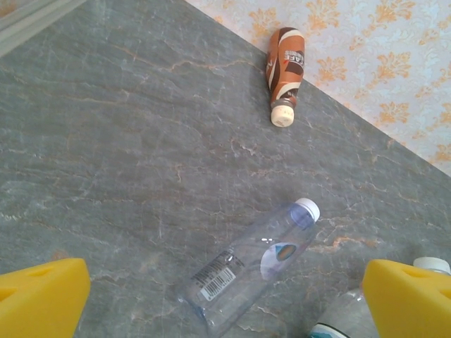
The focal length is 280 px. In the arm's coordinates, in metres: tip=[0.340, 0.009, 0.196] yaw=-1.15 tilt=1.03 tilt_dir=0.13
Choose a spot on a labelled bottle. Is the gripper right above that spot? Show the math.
Labelled bottle: at (221, 291)
Going straight down, the gripper lands at: (136, 304)
Offset right in the picture: about 0.057 m
Offset up in the picture: about 0.008 m
Picture right, in the arm's axes = (cos(yaw), sin(yaw)) = (cos(-1.15), sin(-1.15)) = (0.408, -0.913)
Picture up, in the arm's axes = (-sin(yaw), cos(yaw)) = (0.913, 0.408)
Move = offset right * picture right + offset up * picture up = 0.057 * (0.408, -0.913) + 0.008 * (0.913, 0.408) = (0.031, -0.049) m
Goal = tip + move = (0.340, 0.009) + (0.031, -0.049) = (0.371, -0.040) m
Distance to move = sqrt(0.031^2 + (-0.049)^2) = 0.058 m
Lined up (within 0.02 m)? 0.058 >= 0.02, so no
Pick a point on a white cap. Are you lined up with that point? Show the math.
White cap: at (307, 203)
Going straight down, the gripper lands at: (136, 304)
Offset right in the picture: about 0.168 m
Offset up in the picture: about 0.106 m
Picture right, in the arm's axes = (cos(yaw), sin(yaw)) = (cos(-1.15), sin(-1.15)) = (0.408, -0.913)
Picture up, in the arm's axes = (-sin(yaw), cos(yaw)) = (0.913, 0.408)
Move = offset right * picture right + offset up * picture up = 0.168 * (0.408, -0.913) + 0.106 * (0.913, 0.408) = (0.165, -0.110) m
Goal = tip + move = (0.340, 0.009) + (0.165, -0.110) = (0.505, -0.101) m
Distance to move = sqrt(0.165^2 + (-0.110)^2) = 0.198 m
Lined up (within 0.02 m)? 0.198 >= 0.02, so no
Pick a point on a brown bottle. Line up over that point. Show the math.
Brown bottle: at (285, 53)
Going straight down, the gripper lands at: (136, 304)
Offset right in the picture: about 0.160 m
Offset up in the picture: about 0.343 m
Picture right, in the arm's axes = (cos(yaw), sin(yaw)) = (cos(-1.15), sin(-1.15)) = (0.408, -0.913)
Picture up, in the arm's axes = (-sin(yaw), cos(yaw)) = (0.913, 0.408)
Move = offset right * picture right + offset up * picture up = 0.160 * (0.408, -0.913) + 0.343 * (0.913, 0.408) = (0.378, -0.006) m
Goal = tip + move = (0.340, 0.009) + (0.378, -0.006) = (0.718, 0.003) m
Distance to move = sqrt(0.378^2 + (-0.006)^2) = 0.378 m
Lined up already (within 0.02 m)? 0.378 >= 0.02, so no
